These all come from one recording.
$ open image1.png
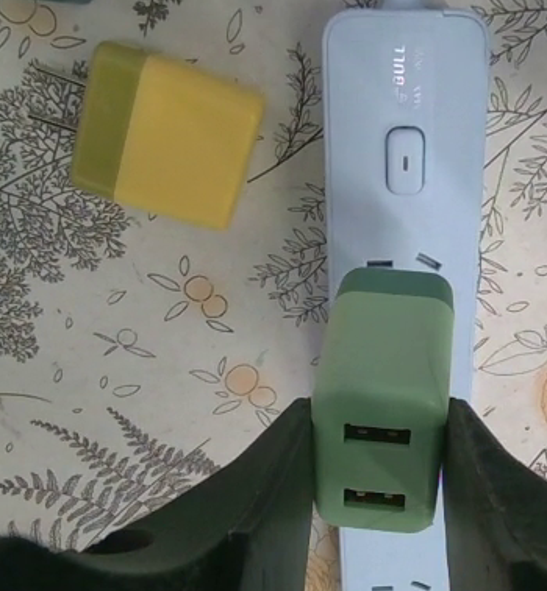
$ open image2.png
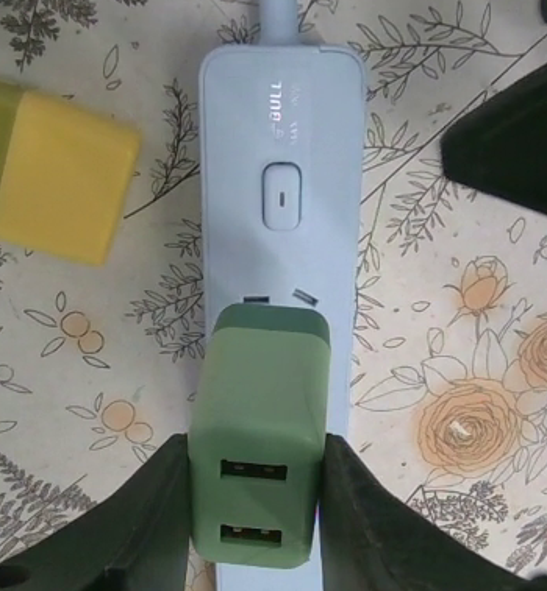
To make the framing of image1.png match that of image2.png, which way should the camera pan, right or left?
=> right
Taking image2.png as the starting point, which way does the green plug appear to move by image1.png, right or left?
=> right
